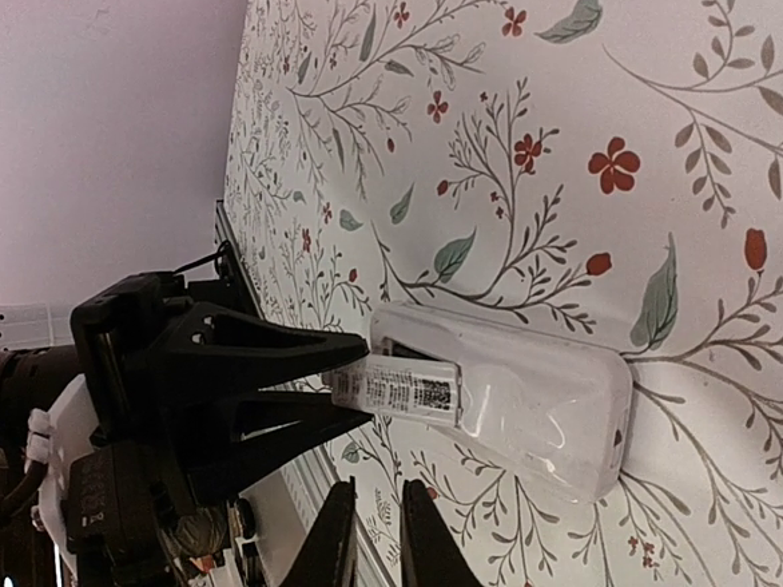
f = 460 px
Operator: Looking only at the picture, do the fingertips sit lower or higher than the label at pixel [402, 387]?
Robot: lower
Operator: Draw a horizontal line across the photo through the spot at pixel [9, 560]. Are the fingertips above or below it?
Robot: above
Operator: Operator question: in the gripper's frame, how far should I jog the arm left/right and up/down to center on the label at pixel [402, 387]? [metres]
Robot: 0.011 m right and 0.023 m down
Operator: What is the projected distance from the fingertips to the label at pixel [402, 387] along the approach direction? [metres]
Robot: 0.068 m
